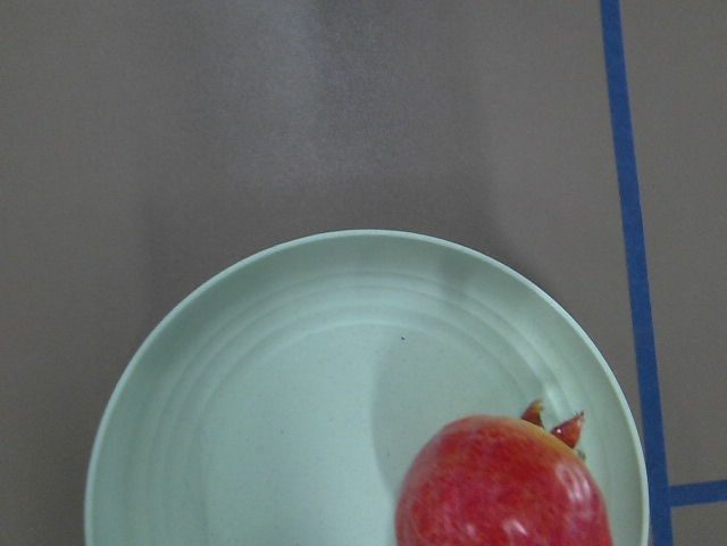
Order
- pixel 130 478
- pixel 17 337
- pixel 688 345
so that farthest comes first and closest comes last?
pixel 688 345, pixel 17 337, pixel 130 478

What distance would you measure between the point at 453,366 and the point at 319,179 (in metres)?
0.11

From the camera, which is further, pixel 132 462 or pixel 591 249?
pixel 591 249

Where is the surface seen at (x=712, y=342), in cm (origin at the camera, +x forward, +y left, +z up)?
(25.5, -17.0, -3.5)

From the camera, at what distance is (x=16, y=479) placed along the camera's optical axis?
0.23m

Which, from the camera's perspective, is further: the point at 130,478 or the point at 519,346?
the point at 519,346

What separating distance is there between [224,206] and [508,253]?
135 mm

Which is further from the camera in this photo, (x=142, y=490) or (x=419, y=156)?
(x=419, y=156)

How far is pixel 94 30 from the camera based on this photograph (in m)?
0.24

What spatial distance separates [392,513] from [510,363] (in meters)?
0.09

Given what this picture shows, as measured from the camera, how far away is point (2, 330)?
0.23m

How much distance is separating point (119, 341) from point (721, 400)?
11.27 inches

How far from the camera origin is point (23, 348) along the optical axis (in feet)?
0.77

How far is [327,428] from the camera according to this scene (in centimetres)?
23.5

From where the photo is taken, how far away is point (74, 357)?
0.771 feet

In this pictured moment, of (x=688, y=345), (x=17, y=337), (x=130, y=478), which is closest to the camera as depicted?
(x=130, y=478)

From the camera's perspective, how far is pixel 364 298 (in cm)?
23.5

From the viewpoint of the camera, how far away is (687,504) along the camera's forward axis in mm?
250

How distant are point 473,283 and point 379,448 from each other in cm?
8.5

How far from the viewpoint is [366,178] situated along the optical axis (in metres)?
0.25

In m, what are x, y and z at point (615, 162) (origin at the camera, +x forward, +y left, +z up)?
(0.255, -0.122, 0.053)

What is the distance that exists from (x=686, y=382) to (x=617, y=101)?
0.461 ft

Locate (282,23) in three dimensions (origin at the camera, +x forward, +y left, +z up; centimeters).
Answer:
(24.8, 3.9, 11.7)
